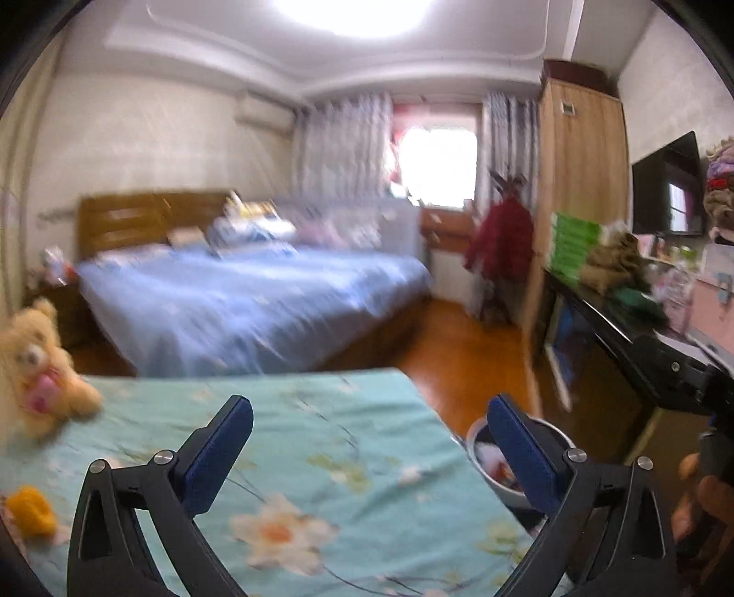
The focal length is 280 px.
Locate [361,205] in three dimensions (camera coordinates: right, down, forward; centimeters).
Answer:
(-8.0, -85.3, 210.4)

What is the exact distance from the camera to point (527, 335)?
1.765 metres

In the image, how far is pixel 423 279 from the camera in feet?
6.101

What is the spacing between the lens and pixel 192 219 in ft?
6.950

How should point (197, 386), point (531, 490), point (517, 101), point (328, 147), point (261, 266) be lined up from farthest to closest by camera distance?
point (328, 147)
point (517, 101)
point (261, 266)
point (197, 386)
point (531, 490)

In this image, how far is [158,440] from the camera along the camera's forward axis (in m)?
0.289

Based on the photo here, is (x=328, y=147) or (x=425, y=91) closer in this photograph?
(x=425, y=91)

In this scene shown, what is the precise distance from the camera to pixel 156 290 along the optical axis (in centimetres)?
74.7

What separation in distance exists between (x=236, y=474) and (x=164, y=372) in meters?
0.347

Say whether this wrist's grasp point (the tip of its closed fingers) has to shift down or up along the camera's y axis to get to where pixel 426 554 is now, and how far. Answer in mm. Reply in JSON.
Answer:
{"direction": "down", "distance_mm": 203}

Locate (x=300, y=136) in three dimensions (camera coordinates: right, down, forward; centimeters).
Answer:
(-85.1, -214.8, 283.6)

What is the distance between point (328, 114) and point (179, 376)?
3260 mm

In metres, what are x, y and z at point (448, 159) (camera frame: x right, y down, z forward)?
(0.789, -1.596, 2.511)

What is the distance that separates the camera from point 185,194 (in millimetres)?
1979

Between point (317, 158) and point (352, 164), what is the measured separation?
49.7 centimetres

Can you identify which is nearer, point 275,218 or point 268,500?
point 268,500

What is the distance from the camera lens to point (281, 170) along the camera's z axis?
3038 millimetres

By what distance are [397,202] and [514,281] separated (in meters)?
1.136

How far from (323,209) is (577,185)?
6.384 ft

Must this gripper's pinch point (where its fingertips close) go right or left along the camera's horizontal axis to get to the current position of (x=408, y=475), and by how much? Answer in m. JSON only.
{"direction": "right", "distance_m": 0.045}

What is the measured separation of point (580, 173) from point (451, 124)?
1.656 meters

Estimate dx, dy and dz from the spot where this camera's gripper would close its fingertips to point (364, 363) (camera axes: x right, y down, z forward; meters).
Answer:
(-0.032, 0.192, 1.186)

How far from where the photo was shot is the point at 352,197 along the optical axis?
2.124m

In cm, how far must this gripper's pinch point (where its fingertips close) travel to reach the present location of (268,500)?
24.1

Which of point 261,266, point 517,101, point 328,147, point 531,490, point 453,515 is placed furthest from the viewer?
point 328,147

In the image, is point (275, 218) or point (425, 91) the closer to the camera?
point (275, 218)

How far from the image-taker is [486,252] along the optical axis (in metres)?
2.032
